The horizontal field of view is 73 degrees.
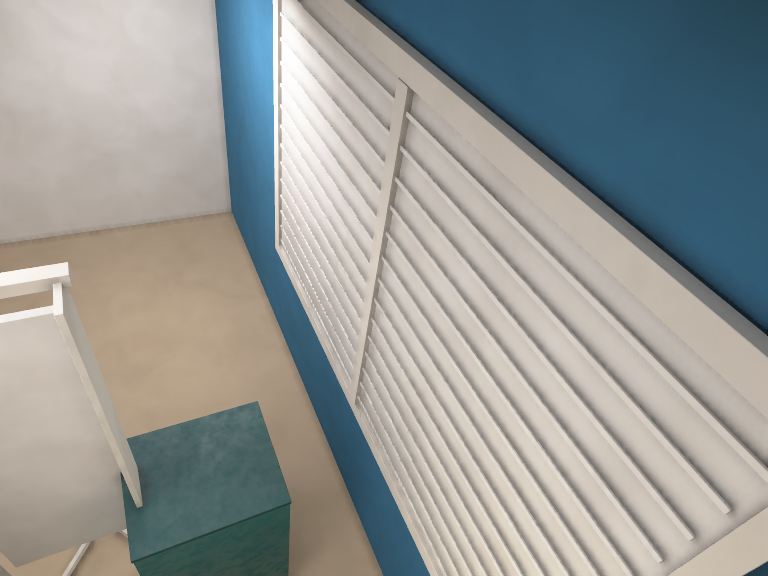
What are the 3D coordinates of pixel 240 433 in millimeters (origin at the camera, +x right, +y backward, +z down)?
(-592, -2132, 600)

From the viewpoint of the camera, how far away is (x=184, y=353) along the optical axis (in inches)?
137.61

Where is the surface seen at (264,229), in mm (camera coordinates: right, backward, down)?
(-825, -3571, -404)

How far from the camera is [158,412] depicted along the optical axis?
10.340ft

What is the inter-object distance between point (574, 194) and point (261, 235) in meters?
3.06

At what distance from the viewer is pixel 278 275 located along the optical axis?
11.364ft

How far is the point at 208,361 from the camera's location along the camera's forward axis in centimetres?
347.4

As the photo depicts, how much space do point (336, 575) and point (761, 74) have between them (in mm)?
2720

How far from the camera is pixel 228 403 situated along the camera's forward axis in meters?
3.26

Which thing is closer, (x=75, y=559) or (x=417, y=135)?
(x=417, y=135)

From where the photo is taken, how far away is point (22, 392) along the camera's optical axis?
1.50 meters

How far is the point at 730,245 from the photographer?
736 mm

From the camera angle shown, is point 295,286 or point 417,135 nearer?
point 417,135

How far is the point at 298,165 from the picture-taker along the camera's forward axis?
94.59 inches

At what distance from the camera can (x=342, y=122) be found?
182.2 centimetres

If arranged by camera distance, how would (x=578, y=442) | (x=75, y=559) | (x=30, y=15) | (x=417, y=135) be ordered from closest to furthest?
(x=578, y=442), (x=417, y=135), (x=75, y=559), (x=30, y=15)

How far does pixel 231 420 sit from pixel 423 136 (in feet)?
4.79

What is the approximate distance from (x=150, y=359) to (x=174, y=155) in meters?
1.69

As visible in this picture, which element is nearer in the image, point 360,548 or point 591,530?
point 591,530

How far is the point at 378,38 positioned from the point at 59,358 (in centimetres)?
127.1

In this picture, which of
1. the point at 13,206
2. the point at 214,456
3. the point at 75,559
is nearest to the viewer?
the point at 214,456

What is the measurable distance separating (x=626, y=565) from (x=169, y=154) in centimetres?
411.9

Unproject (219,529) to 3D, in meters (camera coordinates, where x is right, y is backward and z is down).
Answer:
(-0.591, -1.857, 0.868)
